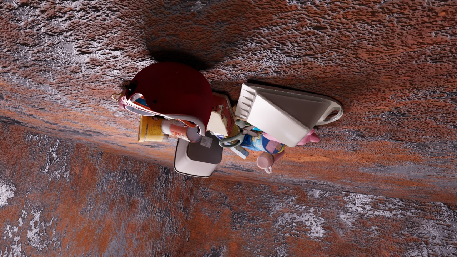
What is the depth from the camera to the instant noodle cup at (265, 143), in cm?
124.6
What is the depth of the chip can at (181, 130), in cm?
123.6
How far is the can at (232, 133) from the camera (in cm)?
122.5
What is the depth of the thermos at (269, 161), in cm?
138.1
